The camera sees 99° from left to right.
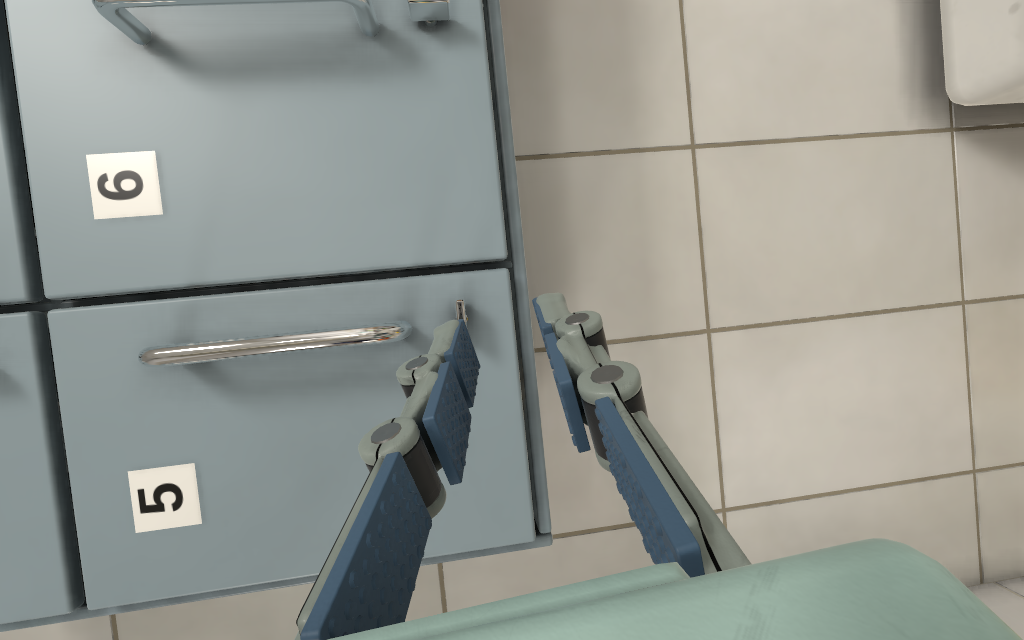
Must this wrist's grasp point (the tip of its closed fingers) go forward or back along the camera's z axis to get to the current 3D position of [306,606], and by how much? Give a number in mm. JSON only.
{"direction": "back", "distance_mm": 97}

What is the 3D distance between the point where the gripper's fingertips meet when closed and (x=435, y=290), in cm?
13.9

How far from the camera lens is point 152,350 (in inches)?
9.51

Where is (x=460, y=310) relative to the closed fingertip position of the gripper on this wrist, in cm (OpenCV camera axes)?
(-3.0, -1.9, 10.6)

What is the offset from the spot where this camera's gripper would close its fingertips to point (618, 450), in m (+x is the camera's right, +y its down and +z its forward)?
(0.024, 0.013, -0.080)

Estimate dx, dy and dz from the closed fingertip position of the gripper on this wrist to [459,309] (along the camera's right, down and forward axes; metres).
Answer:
(-0.031, -0.020, 0.106)

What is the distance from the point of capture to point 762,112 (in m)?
0.585

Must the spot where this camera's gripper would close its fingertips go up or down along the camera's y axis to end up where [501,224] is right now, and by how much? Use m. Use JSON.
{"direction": "up", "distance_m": 0.079}

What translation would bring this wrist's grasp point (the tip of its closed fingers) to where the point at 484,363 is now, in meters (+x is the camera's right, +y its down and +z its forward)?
(-0.017, 0.017, 0.130)

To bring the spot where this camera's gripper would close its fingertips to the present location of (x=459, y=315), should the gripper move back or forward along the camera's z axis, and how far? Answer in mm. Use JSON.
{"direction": "forward", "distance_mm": 106}

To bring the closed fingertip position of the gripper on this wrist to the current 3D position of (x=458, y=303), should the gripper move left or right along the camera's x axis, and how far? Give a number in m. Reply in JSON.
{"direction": "left", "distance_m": 0.031}

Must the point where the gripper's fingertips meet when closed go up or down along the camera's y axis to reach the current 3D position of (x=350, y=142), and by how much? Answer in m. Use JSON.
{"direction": "up", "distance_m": 0.130}

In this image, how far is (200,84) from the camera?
27.7cm

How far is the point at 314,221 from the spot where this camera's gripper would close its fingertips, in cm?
18.9

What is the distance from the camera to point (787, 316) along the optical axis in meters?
0.595

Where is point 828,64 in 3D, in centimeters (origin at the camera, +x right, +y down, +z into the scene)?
(43.0, -34.7, 59.3)

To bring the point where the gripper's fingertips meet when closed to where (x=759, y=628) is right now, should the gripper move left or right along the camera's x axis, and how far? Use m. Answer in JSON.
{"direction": "right", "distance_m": 0.023}
